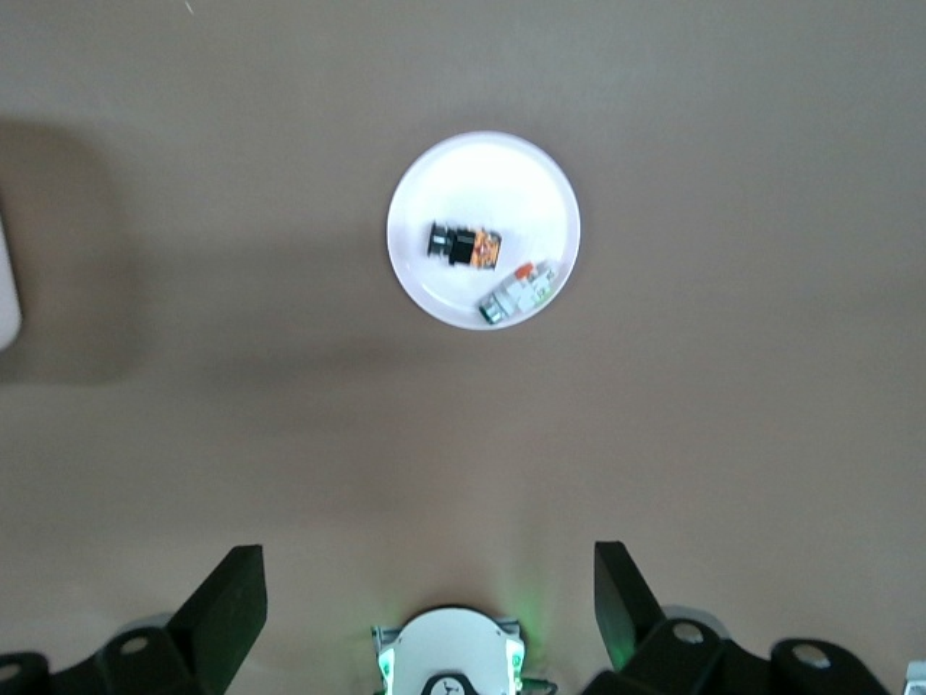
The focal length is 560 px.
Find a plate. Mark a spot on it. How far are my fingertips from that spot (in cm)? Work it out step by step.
Where the fingertips would meet: pixel (429, 553), depth ≈ 16.4 cm
Plate: pixel (486, 180), depth ≈ 53.0 cm
Forward = object depth − fingertip depth = 53.0 − 16.4 = 36.6 cm
Right of the fingertips ≈ 3.1 cm
Down from the fingertips ≈ -22.0 cm
Distance = √(forward² + right² + down²) = √(36.6² + 3.1² + (-22.0)²) = 42.8 cm
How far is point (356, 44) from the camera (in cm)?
48.8
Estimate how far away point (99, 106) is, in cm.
49.6
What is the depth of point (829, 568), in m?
0.701
